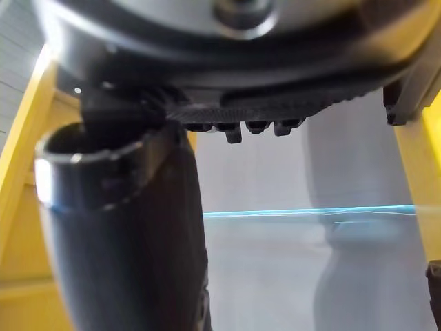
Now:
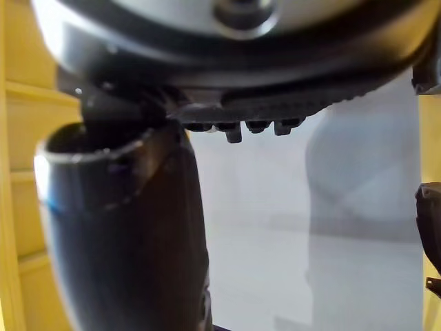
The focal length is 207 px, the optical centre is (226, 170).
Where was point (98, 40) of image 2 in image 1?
moved
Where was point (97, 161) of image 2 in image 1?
on the gripper
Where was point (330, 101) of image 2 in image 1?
on the gripper
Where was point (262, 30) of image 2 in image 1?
moved
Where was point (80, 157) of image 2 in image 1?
on the gripper
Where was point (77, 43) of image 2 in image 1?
moved
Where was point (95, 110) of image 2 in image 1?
on the gripper
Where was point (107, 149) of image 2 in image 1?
on the gripper
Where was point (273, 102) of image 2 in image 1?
on the gripper
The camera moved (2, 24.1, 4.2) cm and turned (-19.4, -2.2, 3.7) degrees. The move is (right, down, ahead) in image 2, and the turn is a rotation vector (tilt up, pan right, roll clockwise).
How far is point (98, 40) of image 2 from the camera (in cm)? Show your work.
Same point in image 1: it moved, so can't triangulate
Depth by eye ≈ 6.2 cm
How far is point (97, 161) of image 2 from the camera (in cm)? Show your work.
Same point in image 1: it moves with the camera, so can't triangulate
Depth by eye ≈ 5.8 cm
